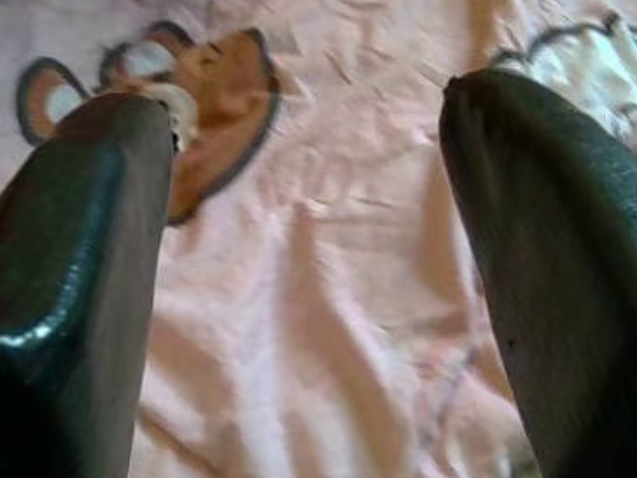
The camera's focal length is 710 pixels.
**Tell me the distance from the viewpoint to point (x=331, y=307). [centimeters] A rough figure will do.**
Roughly 38 centimeters.

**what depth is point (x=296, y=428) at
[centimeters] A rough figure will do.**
Roughly 34 centimeters.

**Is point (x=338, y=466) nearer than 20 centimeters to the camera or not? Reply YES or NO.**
NO.

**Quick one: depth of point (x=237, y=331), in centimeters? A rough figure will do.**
Roughly 36 centimeters.

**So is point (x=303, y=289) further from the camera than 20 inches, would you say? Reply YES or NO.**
NO.

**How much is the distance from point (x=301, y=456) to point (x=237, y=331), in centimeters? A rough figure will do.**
Roughly 7 centimeters.

